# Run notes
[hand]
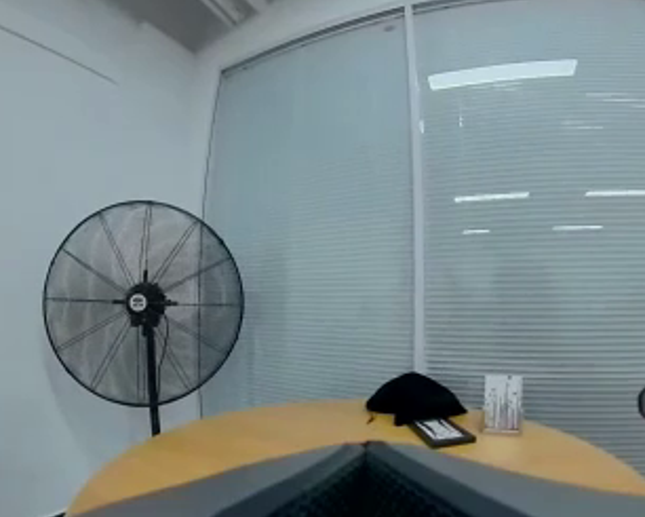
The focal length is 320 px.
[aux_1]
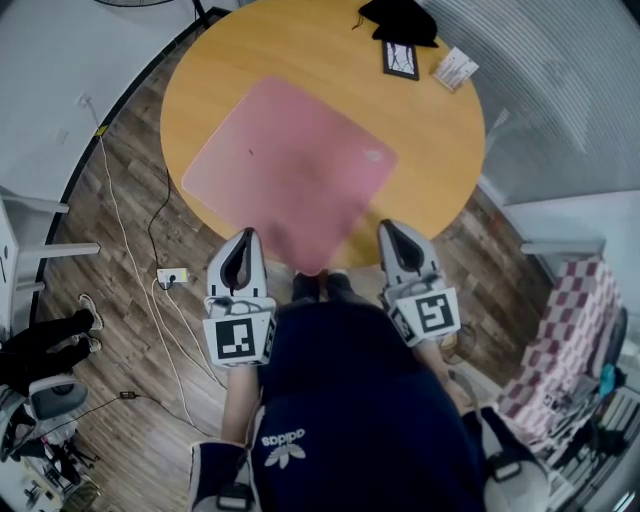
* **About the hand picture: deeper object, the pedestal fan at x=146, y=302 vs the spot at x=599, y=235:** The pedestal fan at x=146, y=302
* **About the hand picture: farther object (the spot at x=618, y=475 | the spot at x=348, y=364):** The spot at x=348, y=364
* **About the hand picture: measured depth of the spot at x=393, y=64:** 1.21 m
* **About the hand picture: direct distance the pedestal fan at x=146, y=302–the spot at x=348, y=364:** 0.78 m
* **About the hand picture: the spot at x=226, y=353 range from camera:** 1.16 m
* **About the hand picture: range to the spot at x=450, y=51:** 1.10 m
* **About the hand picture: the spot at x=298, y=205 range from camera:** 1.31 m
